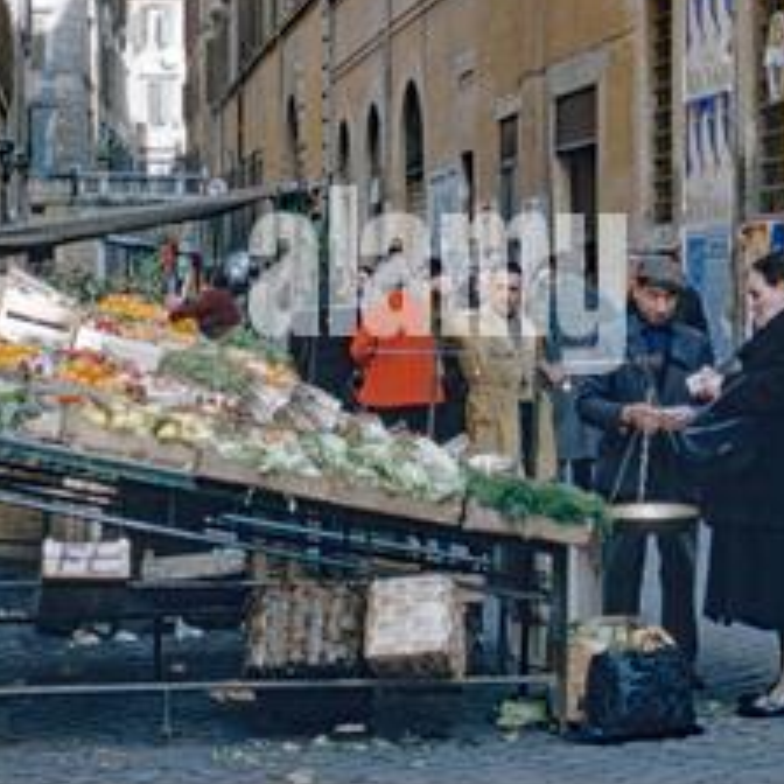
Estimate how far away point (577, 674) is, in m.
9.391
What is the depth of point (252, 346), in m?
15.438
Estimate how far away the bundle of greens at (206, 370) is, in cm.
1138.7
